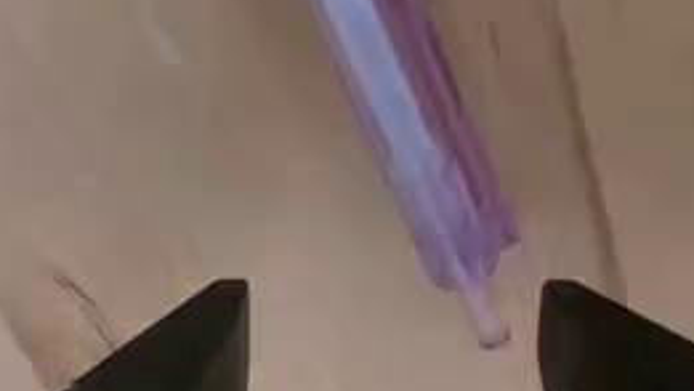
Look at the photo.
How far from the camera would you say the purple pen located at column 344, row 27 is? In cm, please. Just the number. 10.7
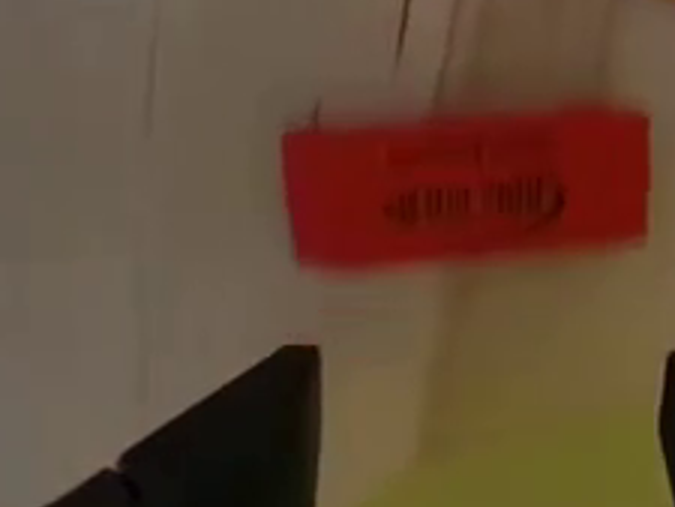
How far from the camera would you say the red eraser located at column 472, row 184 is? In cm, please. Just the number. 13.9
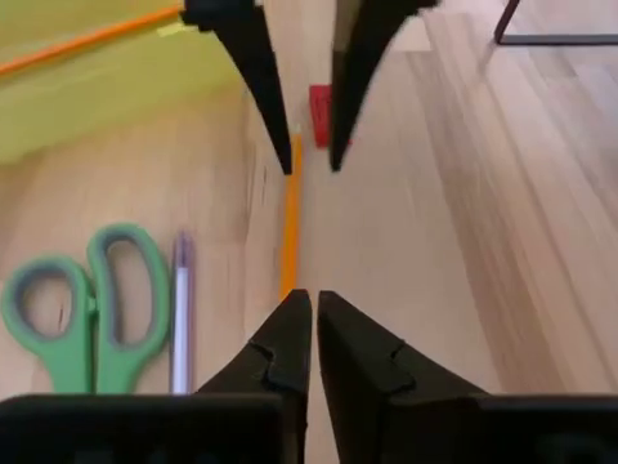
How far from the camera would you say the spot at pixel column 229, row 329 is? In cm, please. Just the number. 18.6
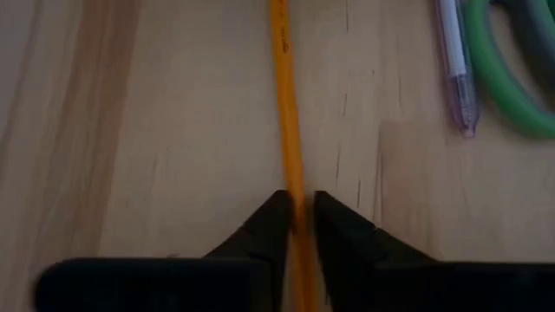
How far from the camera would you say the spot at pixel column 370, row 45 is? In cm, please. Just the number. 12.2
